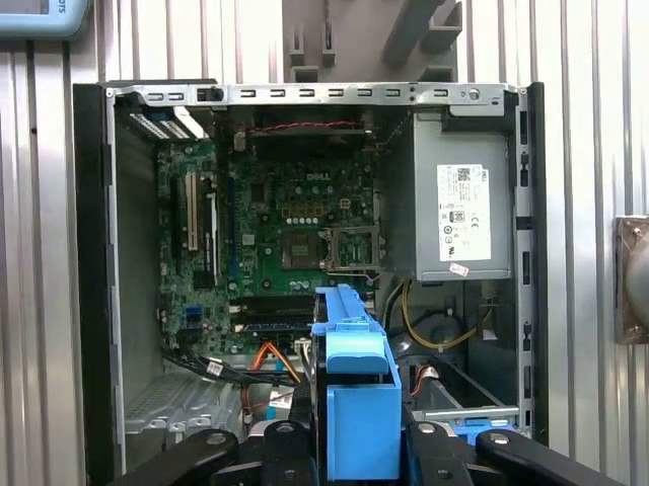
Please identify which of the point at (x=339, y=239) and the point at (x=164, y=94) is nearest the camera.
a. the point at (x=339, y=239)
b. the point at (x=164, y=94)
b.

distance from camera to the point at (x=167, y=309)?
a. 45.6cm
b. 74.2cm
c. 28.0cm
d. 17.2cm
a.

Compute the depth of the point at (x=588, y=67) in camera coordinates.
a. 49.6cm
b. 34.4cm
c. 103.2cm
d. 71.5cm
a.

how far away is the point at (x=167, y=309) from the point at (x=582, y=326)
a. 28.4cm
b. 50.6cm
b.

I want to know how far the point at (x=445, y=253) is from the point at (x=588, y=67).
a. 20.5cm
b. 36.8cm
b.

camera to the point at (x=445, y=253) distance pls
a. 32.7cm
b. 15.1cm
a.

